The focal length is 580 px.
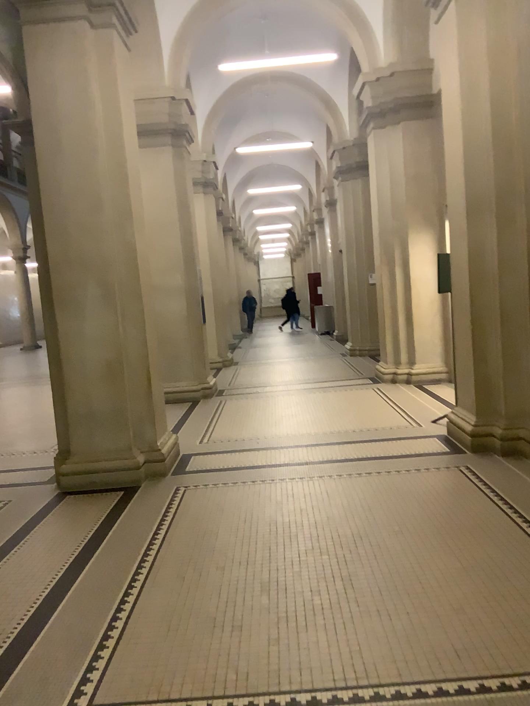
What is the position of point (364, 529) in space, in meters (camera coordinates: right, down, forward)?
(0.64, 1.17, 3.69)

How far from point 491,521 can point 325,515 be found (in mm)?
1054

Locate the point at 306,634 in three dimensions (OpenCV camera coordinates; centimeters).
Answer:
(19, 130, 262)

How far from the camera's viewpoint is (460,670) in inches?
90.9

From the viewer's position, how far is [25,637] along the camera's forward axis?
277cm

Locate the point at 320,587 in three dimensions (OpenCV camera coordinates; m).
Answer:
(0.29, 1.25, 3.02)

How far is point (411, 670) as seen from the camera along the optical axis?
2.34 meters

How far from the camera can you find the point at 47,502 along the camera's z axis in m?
4.66

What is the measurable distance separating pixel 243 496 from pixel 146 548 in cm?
101

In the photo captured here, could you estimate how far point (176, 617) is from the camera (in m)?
2.84

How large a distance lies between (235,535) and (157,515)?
736 millimetres

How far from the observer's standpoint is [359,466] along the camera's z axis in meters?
4.96

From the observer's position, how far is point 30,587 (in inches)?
129

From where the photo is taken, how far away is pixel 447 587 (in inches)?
115

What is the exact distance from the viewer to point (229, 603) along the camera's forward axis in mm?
2928
